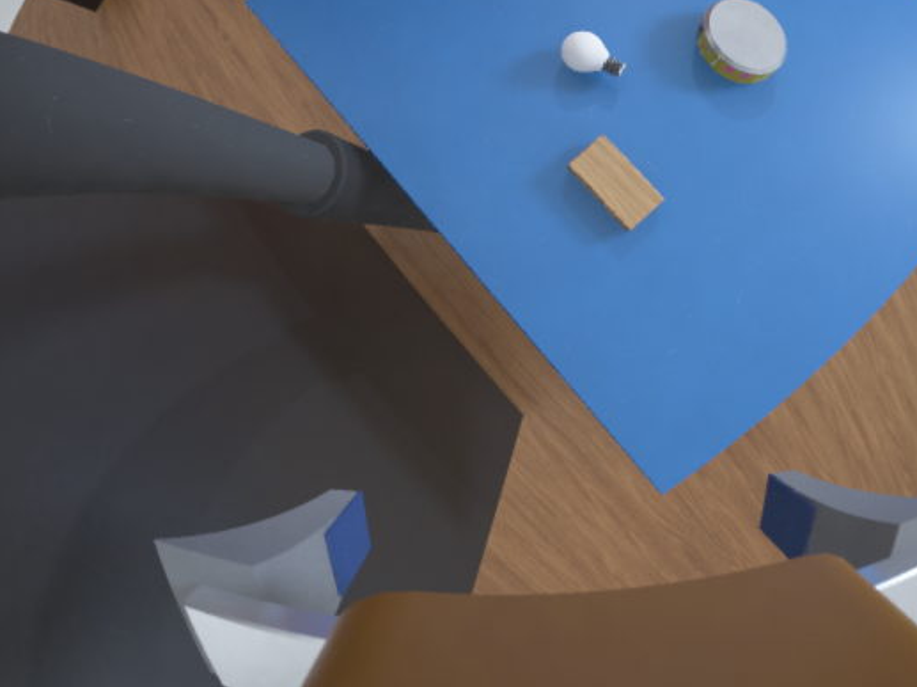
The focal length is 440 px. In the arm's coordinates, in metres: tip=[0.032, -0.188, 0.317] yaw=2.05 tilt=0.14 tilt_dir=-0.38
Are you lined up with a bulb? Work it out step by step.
Bulb: at (589, 55)
Where the gripper would land: (570, 315)
Offset right in the picture ~ 0.023 m
Offset up in the picture ~ 0.230 m
Picture right, in the arm's axes = (cos(yaw), sin(yaw)) = (cos(2.05), sin(2.05)) = (-0.461, 0.887)
Picture up, in the arm's axes = (-sin(yaw), cos(yaw)) = (-0.887, -0.461)
Move = offset right * picture right + offset up * picture up = 0.023 * (-0.461, 0.887) + 0.230 * (-0.887, -0.461) = (-0.215, -0.086) m
Goal = tip + move = (0.032, -0.188) + (-0.215, -0.086) = (-0.183, -0.274) m
Distance to move = sqrt((-0.215)**2 + (-0.086)**2) = 0.232 m
Lined up (within 0.02 m)? 0.232 >= 0.02, so no
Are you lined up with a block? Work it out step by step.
Block: at (614, 183)
Where the gripper would land: (570, 315)
Offset right in the picture ~ 0.039 m
Offset up in the picture ~ 0.116 m
Picture right, in the arm's axes = (cos(yaw), sin(yaw)) = (cos(2.05), sin(2.05)) = (-0.461, 0.887)
Picture up, in the arm's axes = (-sin(yaw), cos(yaw)) = (-0.887, -0.461)
Move = offset right * picture right + offset up * picture up = 0.039 * (-0.461, 0.887) + 0.116 * (-0.887, -0.461) = (-0.121, -0.019) m
Goal = tip + move = (0.032, -0.188) + (-0.121, -0.019) = (-0.089, -0.207) m
Distance to move = sqrt((-0.121)**2 + (-0.019)**2) = 0.122 m
Lined up (within 0.02 m)? 0.122 >= 0.02, so no
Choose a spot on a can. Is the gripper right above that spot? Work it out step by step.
Can: at (742, 39)
Where the gripper would land: (570, 315)
Offset right in the picture ~ 0.165 m
Offset up in the picture ~ 0.257 m
Picture right, in the arm's axes = (cos(yaw), sin(yaw)) = (cos(2.05), sin(2.05)) = (-0.461, 0.887)
Picture up, in the arm's axes = (-sin(yaw), cos(yaw)) = (-0.887, -0.461)
Move = offset right * picture right + offset up * picture up = 0.165 * (-0.461, 0.887) + 0.257 * (-0.887, -0.461) = (-0.304, 0.028) m
Goal = tip + move = (0.032, -0.188) + (-0.304, 0.028) = (-0.272, -0.160) m
Distance to move = sqrt((-0.304)**2 + 0.028**2) = 0.305 m
Lined up (within 0.02 m)? 0.305 >= 0.02, so no
